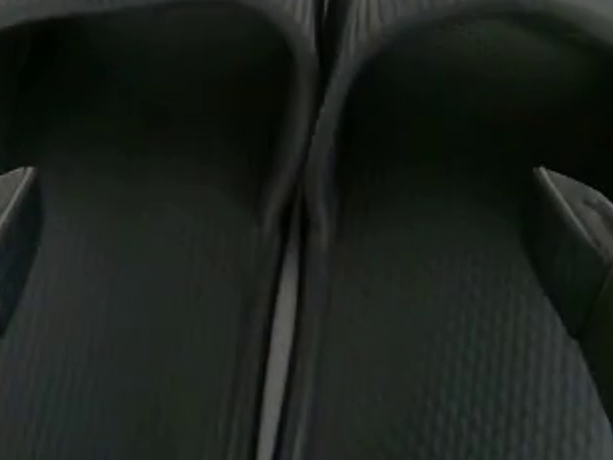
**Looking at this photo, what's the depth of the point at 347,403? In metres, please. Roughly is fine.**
Looks like 0.19 m.

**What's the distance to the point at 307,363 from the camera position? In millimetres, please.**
Around 198 mm.

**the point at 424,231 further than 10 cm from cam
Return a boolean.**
True

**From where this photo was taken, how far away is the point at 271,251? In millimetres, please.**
Looks like 215 mm.

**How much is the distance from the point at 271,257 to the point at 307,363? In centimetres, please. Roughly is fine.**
Just about 4 cm.

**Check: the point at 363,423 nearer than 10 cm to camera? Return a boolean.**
False

